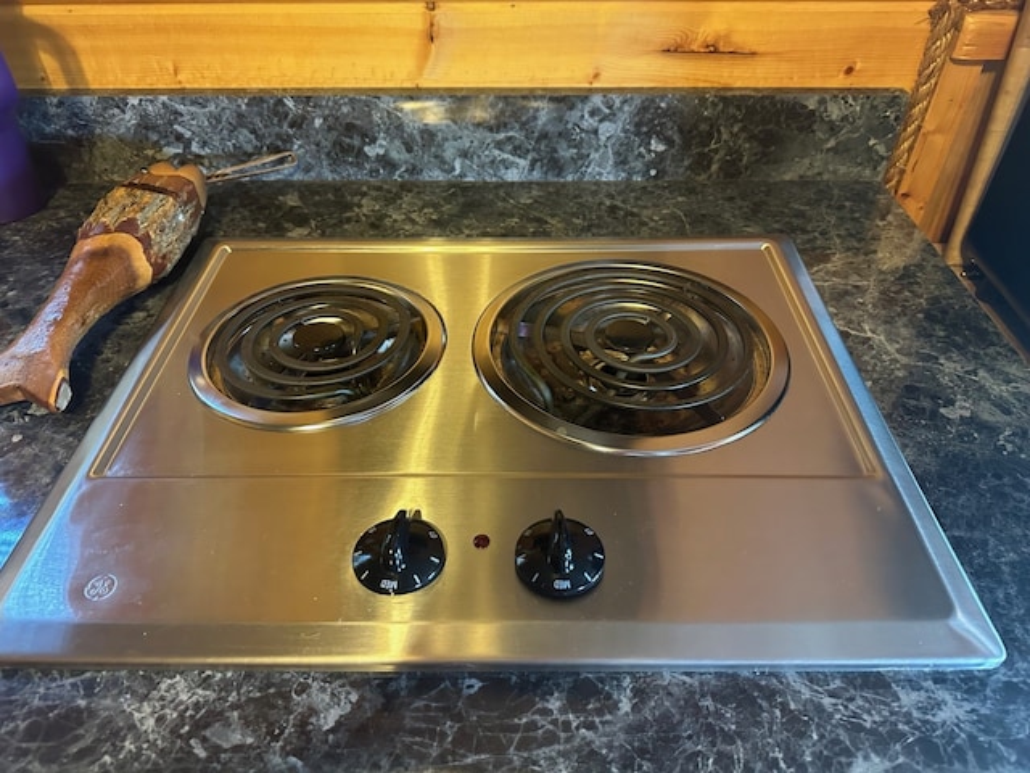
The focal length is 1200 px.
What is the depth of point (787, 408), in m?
0.867
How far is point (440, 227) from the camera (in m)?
1.081
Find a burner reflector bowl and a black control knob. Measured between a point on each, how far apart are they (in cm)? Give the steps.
Burner reflector bowl: pixel (631, 358), depth ≈ 90.1 cm
Black control knob: pixel (559, 558), depth ≈ 75.0 cm
Offset in the image plane ≈ 14.2 cm
Depth offset = 90.1 - 75.0 = 15.1 cm
Total distance = √(offset in the image plane² + depth offset²) = √(14.2² + 15.1²) = 20.7 cm
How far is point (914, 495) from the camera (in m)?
0.807
